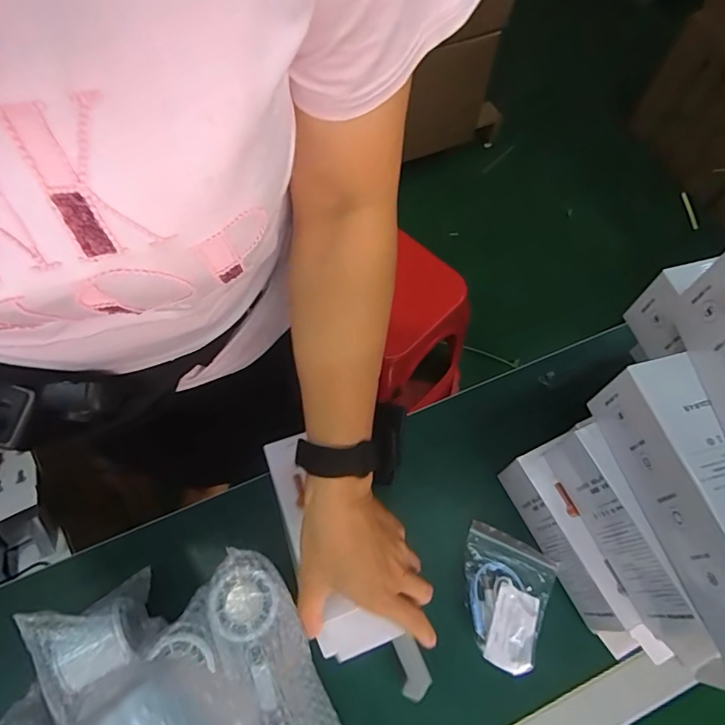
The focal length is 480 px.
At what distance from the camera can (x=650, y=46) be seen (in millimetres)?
2156

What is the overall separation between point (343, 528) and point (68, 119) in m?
0.303

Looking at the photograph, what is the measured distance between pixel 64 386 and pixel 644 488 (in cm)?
42.3

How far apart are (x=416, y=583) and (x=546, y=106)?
5.693 feet

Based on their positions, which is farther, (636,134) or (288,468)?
(636,134)

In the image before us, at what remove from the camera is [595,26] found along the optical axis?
227.1 centimetres

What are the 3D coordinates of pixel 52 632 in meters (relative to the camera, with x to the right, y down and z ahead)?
(-0.252, 0.220, 0.388)

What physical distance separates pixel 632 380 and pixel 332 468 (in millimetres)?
230

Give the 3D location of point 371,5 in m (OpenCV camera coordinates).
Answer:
(0.004, -0.147, 0.196)

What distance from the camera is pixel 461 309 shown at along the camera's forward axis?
3.423 ft

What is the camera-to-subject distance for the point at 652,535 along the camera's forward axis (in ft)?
1.168

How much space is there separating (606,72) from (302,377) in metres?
2.685

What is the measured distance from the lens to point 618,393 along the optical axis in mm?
360

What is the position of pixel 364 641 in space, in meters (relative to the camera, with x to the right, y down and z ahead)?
(0.002, 0.228, 0.390)

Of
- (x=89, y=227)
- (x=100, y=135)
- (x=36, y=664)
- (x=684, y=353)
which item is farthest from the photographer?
(x=36, y=664)

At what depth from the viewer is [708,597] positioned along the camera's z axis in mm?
314

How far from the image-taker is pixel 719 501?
0.297 metres

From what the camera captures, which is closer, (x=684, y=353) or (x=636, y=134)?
(x=684, y=353)

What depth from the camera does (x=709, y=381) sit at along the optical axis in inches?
12.89

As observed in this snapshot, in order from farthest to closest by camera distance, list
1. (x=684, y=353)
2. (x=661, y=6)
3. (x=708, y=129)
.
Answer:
(x=661, y=6), (x=708, y=129), (x=684, y=353)

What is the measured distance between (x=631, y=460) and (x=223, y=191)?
34.4cm

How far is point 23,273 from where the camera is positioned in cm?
18.4

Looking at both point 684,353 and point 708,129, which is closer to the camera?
point 684,353
